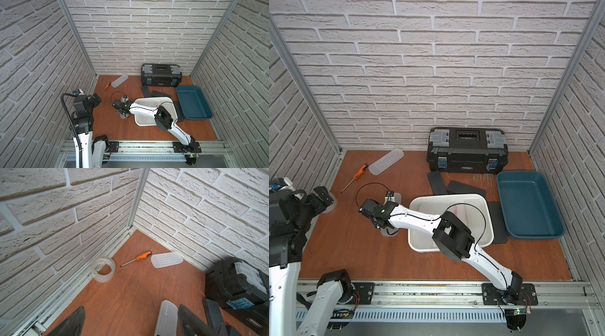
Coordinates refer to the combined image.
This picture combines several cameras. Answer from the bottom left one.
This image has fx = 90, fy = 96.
My fingers vs the tape roll seen at (x=103, y=269): how far apart, left to right?
5.2 inches to the left
Estimate the distance between the camera and the tape roll seen at (x=103, y=269).
About 16.8 inches
